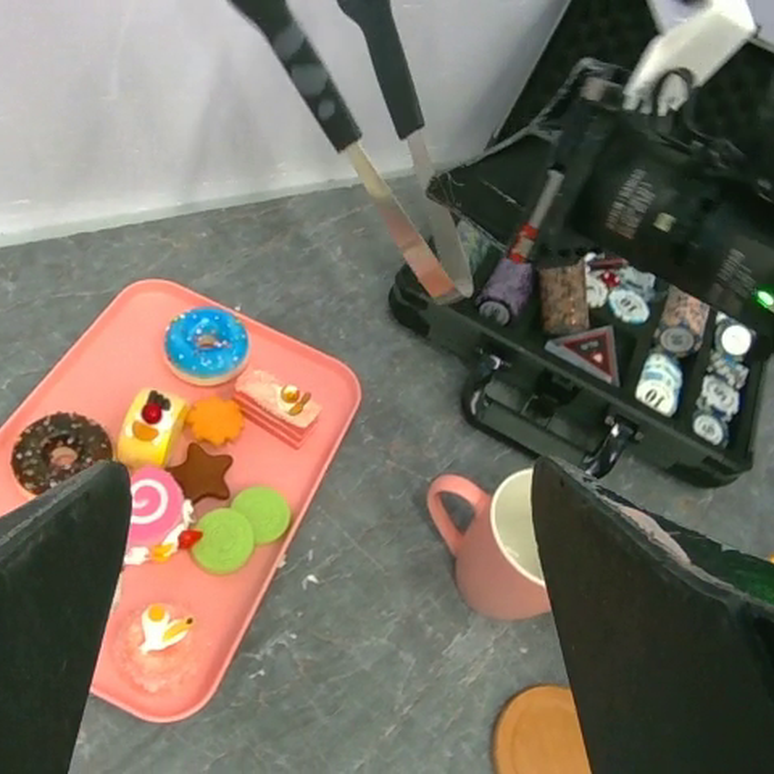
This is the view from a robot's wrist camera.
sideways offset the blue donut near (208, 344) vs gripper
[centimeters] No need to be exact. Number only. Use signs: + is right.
-10
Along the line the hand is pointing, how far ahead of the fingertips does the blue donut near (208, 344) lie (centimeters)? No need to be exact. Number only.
30
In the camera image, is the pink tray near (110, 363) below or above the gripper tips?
Above.
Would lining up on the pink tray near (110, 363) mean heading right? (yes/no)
No.
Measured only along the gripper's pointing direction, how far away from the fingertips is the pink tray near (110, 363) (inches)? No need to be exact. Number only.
11
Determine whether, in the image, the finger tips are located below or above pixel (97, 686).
Above.
